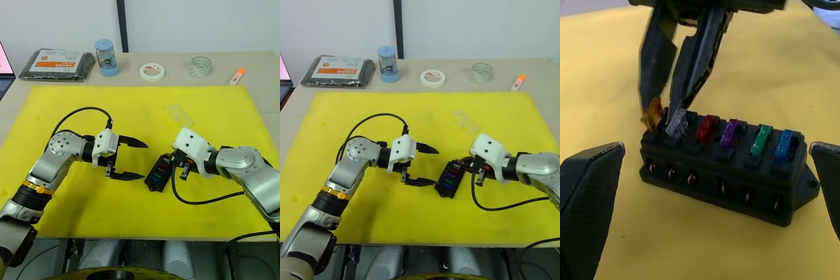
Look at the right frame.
**Report the depth value at the grey fuse at (x=676, y=123). No need to be exact. Don't use digits.**
one hundred fifty-nine millimetres

**From end to end, how long is the grey fuse at (x=676, y=123)? No need to be exact. Don't use digits.**
eighteen millimetres

**Jaw opening for the grey fuse at (x=676, y=123)? No need to be exact. Don't use digits.**
ten millimetres

